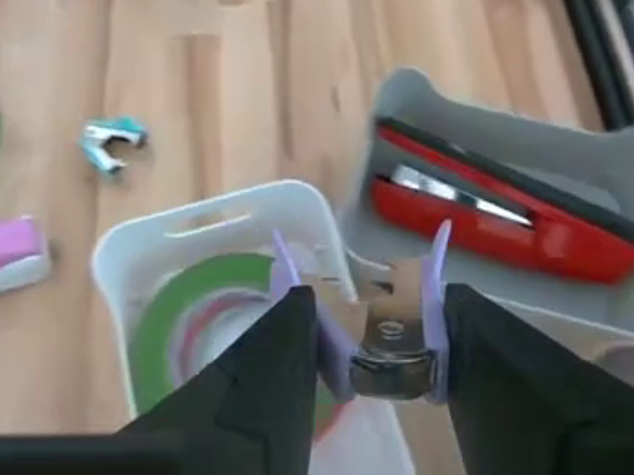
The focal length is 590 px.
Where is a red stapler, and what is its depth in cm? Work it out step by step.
Position in the image: (523, 223)
Opposite edges: (380, 164), (632, 272)
Apparent size = √((632 − 380)² + (272 − 164)²) = 274 px
Real size ≈ 17.4 cm
Distance from the camera = focal length × real size ÷ apparent size = 590 × 17.4 ÷ 274 = 37.5 cm
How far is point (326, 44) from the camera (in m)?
0.490
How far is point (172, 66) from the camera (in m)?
0.484
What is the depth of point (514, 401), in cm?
7.3
